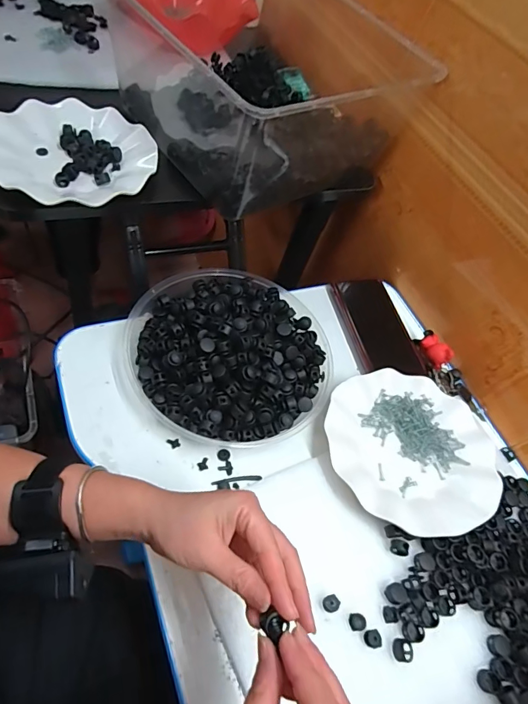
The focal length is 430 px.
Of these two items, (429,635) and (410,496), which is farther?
(410,496)

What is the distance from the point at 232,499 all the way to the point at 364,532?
0.193 metres

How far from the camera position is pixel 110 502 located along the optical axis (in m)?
0.303

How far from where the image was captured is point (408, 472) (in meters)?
0.474

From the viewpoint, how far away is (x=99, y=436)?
0.422 meters

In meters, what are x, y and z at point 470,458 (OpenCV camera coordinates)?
(0.224, 0.118, 0.489)

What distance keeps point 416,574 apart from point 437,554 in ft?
0.097

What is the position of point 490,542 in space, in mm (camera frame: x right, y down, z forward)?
(224, 191, 447)

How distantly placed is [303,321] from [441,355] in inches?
7.26

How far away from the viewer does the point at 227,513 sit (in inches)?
11.59

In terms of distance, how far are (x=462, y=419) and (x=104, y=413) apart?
0.404 meters

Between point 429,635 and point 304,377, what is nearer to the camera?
point 429,635

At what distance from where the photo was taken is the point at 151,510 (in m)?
0.302

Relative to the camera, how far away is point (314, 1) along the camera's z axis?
2.116 feet

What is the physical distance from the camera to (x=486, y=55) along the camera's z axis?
0.485m

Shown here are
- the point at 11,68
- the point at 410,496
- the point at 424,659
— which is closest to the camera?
the point at 424,659

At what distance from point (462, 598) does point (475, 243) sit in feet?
1.285

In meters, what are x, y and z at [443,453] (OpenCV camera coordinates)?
(0.196, 0.113, 0.491)

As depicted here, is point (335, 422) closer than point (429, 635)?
No

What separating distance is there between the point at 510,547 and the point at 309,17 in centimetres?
75.9

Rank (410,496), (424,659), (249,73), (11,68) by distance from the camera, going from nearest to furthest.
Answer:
(424,659) → (410,496) → (11,68) → (249,73)

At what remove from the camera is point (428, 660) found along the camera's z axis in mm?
380

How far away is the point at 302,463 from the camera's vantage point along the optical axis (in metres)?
0.456
